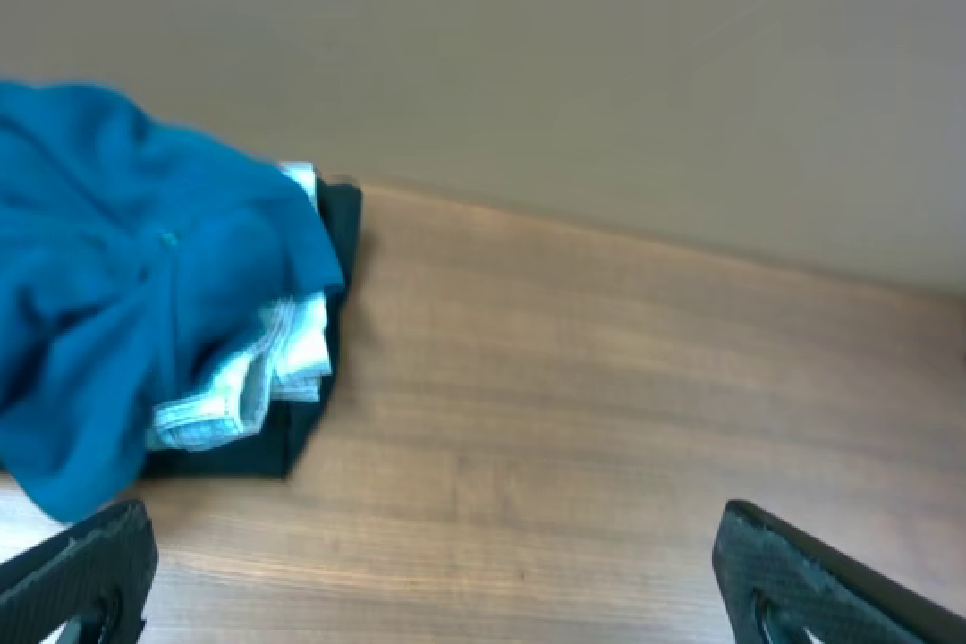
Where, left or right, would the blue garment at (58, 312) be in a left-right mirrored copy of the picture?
right

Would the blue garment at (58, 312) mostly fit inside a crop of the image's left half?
yes

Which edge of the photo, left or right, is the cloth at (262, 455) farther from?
right

